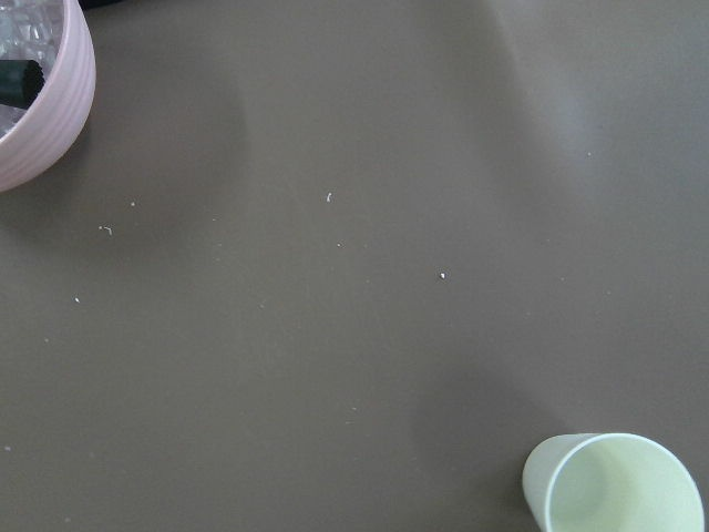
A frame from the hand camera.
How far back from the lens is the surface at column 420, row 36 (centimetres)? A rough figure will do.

It's about 40 centimetres away.

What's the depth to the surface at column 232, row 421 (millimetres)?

349 millimetres, roughly.

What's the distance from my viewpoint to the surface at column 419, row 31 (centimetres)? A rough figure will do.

Maybe 40 centimetres.

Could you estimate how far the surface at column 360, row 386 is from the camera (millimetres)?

Roughly 349 millimetres.

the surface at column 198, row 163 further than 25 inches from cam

No

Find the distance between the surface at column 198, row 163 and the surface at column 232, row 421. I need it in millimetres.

roughly 190 millimetres

